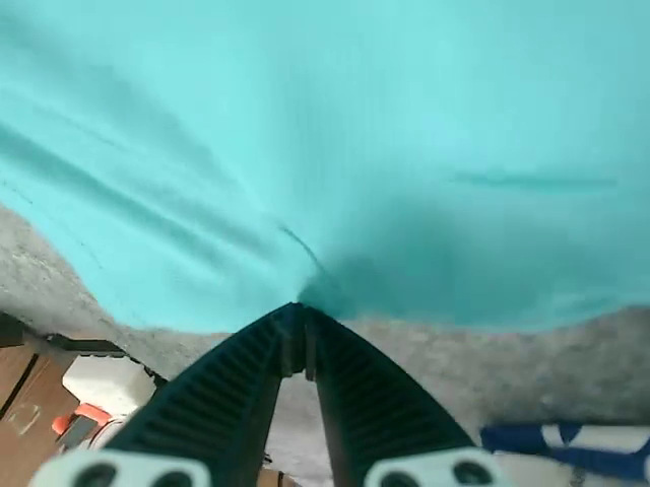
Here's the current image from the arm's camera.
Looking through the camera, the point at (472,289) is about 110 mm away.
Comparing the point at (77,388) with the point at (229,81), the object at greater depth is the point at (77,388).
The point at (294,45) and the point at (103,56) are 44 mm apart.
